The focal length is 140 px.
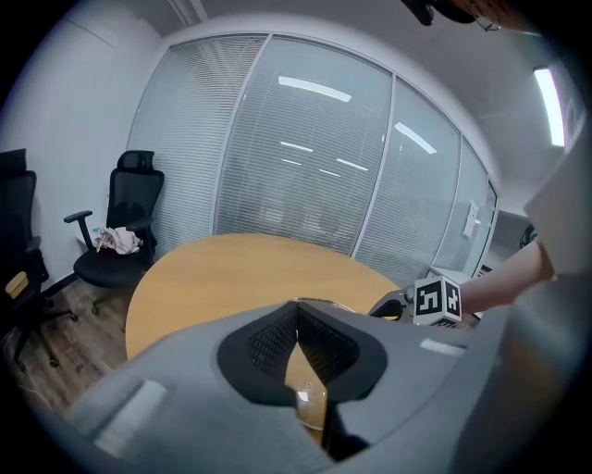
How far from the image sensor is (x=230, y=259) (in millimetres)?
484

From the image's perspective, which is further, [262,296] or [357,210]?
[357,210]

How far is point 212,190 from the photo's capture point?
0.890 m

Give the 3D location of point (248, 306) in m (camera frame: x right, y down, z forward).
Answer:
(-0.115, 0.172, 0.299)

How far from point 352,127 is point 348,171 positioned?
1.137 ft

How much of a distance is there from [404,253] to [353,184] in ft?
2.777

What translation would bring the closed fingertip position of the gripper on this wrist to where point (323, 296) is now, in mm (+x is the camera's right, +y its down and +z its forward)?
(76, 143, 303)

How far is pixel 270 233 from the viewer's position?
100.4cm

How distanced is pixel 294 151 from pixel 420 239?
55.45 inches

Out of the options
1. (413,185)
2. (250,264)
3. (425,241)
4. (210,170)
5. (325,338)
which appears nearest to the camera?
(325,338)

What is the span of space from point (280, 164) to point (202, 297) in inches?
34.55

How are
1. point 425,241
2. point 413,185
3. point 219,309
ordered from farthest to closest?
point 425,241 → point 413,185 → point 219,309

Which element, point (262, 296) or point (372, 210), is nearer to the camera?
point (262, 296)

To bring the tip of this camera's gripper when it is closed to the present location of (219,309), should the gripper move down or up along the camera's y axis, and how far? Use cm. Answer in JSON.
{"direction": "down", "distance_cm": 11.4}

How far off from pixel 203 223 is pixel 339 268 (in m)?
1.010

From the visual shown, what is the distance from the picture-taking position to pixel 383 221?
3.368 ft

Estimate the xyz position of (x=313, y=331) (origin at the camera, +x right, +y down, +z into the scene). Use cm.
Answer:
(1.2, 6.9, 8.7)

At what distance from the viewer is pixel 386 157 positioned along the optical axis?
2.917ft

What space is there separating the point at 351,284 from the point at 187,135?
4.709ft

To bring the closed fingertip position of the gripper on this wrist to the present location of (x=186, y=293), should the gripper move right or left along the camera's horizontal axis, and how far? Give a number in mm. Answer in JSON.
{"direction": "left", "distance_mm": 271}

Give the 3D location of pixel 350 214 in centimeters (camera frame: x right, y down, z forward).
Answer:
(40.3, -15.3, 100.3)

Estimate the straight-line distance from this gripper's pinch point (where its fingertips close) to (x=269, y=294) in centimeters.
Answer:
28.8

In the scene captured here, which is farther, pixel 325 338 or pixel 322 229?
pixel 322 229

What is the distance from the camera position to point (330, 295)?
0.426 meters

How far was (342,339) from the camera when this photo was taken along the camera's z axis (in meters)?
0.062

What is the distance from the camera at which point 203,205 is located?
91.4 centimetres

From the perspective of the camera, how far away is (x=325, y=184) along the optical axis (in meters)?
0.934
